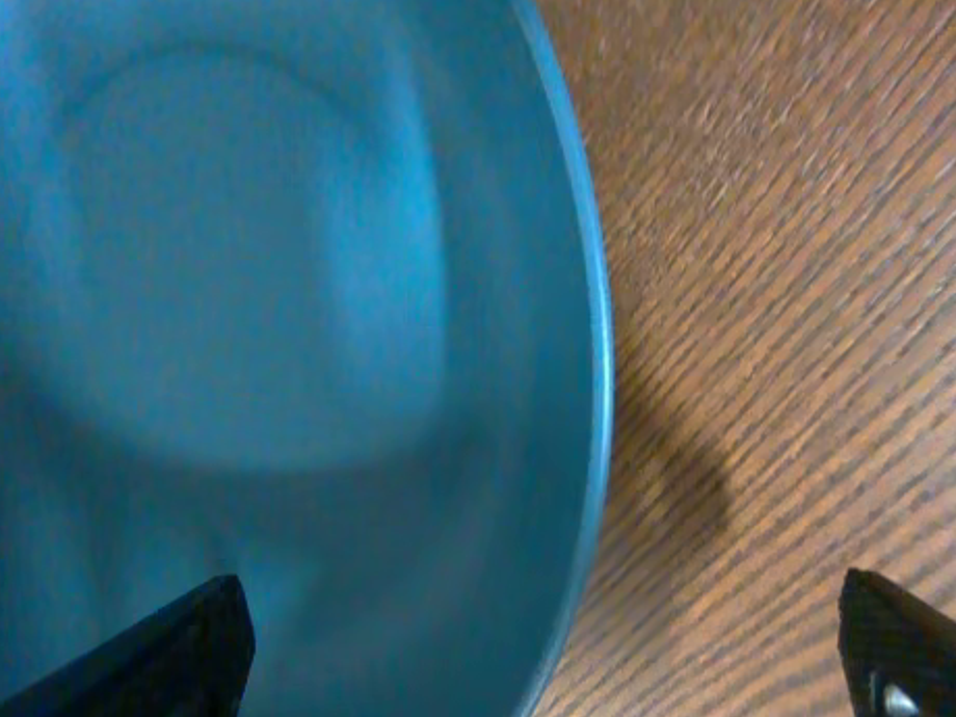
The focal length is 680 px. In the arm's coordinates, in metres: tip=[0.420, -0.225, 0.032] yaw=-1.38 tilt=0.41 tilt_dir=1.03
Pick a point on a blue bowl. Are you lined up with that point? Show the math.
Blue bowl: at (242, 298)
Going straight down, the gripper lands at: (528, 613)
Error right in the picture ≈ -0.078 m
Error up in the picture ≈ 0.040 m
Picture right, in the arm's axes = (cos(yaw), sin(yaw)) = (cos(-1.38), sin(-1.38)) = (0.190, -0.982)
Picture up, in the arm's axes = (-sin(yaw), cos(yaw)) = (0.982, 0.190)
Move = error right * picture right + error up * picture up = -0.078 * (0.190, -0.982) + 0.040 * (0.982, 0.190) = (0.024, 0.084) m
Target = tip + move = (0.420, -0.225) + (0.024, 0.084) = (0.444, -0.141) m
Length of the move = sqrt(0.024^2 + 0.084^2) = 0.087 m
Lined up (within 0.02 m)? 0.087 >= 0.02, so no
